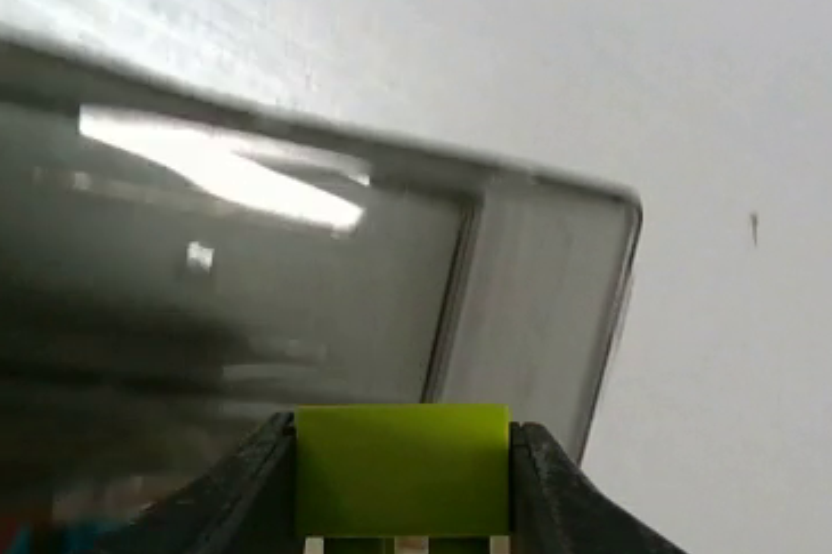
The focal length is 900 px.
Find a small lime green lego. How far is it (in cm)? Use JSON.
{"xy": [384, 473], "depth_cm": 14.1}
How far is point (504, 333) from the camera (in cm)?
26.3
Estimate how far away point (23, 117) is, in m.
0.197
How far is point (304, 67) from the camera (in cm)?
22.2
